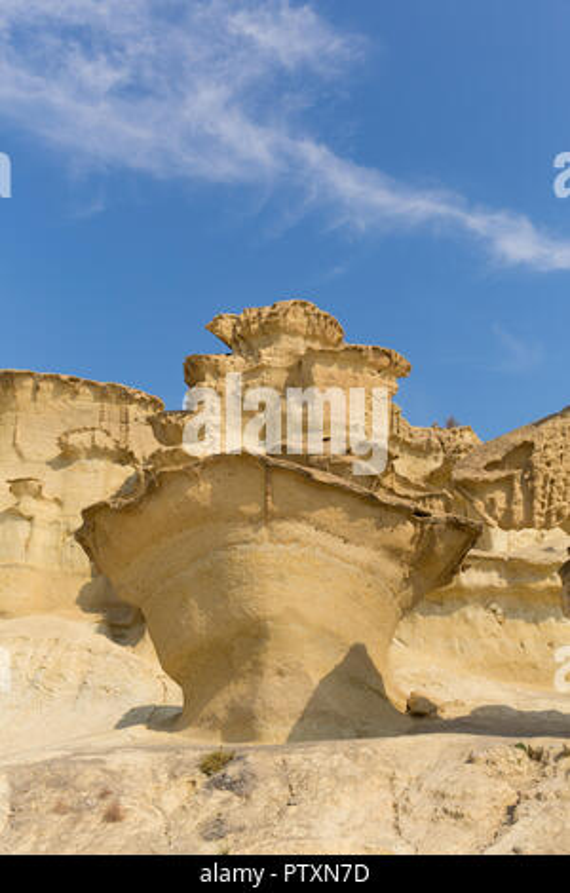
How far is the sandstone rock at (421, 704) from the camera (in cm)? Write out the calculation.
Edge pixels: (406, 706), (440, 706)
Actual size ≈ 31.4 cm
Apparent size = 440 - 406 = 34 px
Focal length ≈ 940 px
Distance from the camera = focal length * actual size / apparent size = 940 * 31.4 / 34 = 868.1 cm
